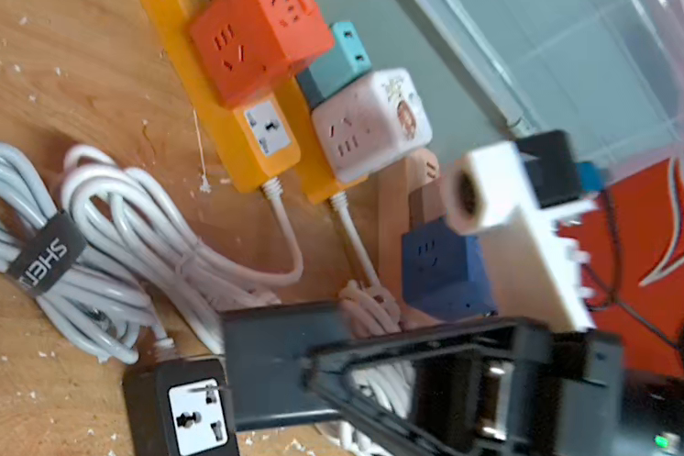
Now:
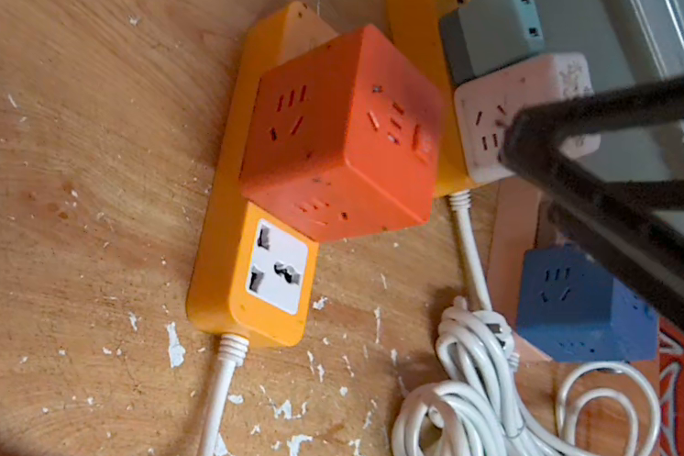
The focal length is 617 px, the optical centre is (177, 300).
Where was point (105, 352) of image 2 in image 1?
[41, 355]
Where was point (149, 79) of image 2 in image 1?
[51, 140]
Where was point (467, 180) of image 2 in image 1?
[337, 183]
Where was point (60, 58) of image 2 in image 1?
out of view
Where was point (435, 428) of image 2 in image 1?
hidden
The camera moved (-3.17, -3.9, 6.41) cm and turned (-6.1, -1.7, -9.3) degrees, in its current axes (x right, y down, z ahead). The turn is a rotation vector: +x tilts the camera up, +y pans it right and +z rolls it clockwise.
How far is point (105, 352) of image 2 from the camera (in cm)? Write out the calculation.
Same point in image 1: (41, 355)
Lens distortion: small
With the camera's turn undone = (41, 355) rotated by (6.1, 1.7, 9.3) degrees = (59, 268)
Parallax in y = 268 − 352 = -84 px
Pixels from centre = 268 − 300 = -32 px
Depth = (focal length × move down − pixels from centre × move ahead) ÷ parallax = (617 × (-3.9) − (-32) × 6.41) ÷ (-84) = (-2406.3 − (-205.12)) ÷ (-84) = -2201.18 ÷ (-84) = 26.2 cm
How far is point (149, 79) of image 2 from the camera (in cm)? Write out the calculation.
Same point in image 1: (51, 140)
Lens distortion: small, but non-square pixels can throw off triangulation
Estimated depth ≈ 28.2 cm
